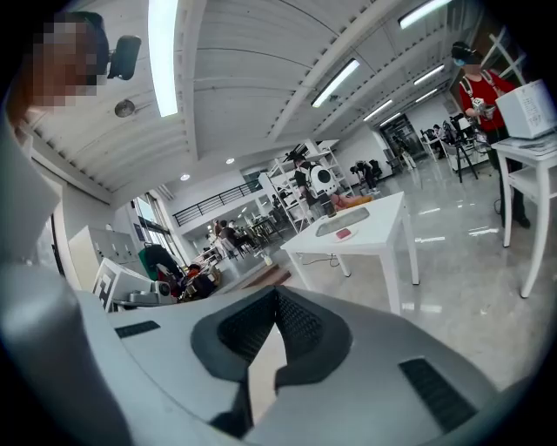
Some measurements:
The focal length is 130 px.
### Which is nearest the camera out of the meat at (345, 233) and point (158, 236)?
The meat at (345, 233).

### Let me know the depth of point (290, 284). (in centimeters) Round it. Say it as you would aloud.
One hundred eighty-three centimetres.

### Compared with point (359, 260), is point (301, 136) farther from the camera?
Yes.

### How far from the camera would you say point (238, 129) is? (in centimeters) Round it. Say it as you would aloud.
Two hundred thirty-four centimetres.

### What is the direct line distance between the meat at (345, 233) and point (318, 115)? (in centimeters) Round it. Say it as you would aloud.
Four hundred six centimetres.

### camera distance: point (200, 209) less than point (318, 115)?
No.

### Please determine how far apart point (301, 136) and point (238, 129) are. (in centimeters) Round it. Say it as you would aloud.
Two hundred twenty-nine centimetres.

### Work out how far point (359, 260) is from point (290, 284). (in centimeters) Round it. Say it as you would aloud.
One hundred two centimetres.

